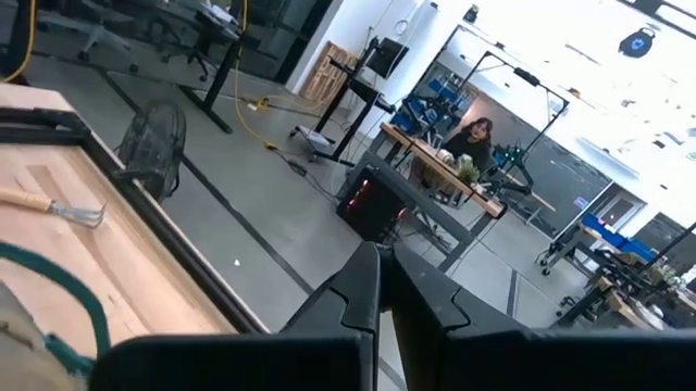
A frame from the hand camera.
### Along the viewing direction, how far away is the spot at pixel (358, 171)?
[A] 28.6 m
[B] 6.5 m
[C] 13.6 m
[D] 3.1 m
[D]

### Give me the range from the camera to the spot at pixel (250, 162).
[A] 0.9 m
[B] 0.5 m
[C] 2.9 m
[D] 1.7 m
[C]

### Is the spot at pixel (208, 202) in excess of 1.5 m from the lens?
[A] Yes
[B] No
[A]

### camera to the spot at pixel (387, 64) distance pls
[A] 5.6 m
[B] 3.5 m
[B]

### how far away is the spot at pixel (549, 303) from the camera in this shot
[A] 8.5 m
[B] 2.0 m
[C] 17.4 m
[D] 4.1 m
[D]

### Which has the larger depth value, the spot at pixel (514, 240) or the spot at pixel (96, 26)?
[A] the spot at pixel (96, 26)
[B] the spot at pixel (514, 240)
[B]

